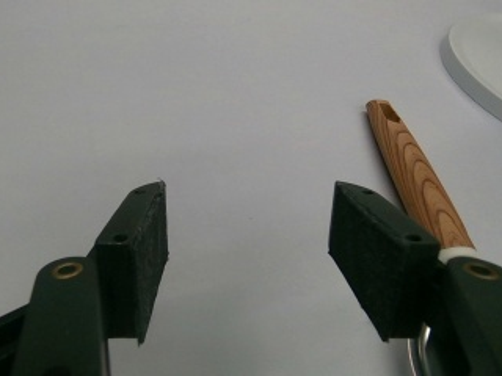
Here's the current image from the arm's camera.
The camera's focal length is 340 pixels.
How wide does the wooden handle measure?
21 mm.
